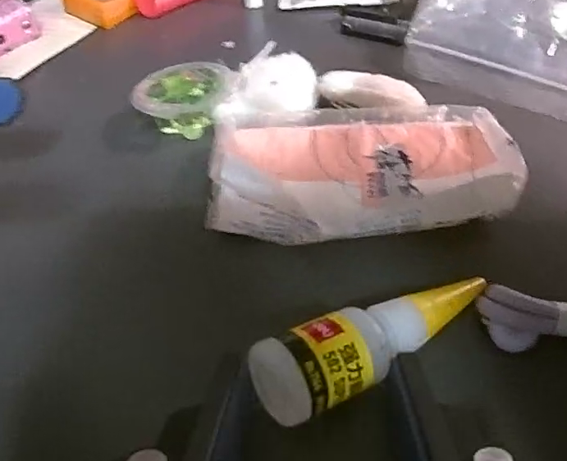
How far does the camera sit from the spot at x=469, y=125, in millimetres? 189 millimetres.
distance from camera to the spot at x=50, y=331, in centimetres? 15.7 centimetres from the camera.
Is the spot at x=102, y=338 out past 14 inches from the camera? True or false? false
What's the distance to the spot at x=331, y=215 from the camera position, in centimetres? It's 16.9 centimetres away.
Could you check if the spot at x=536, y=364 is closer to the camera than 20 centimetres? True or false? true
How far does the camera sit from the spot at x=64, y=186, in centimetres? 21.2 centimetres from the camera.
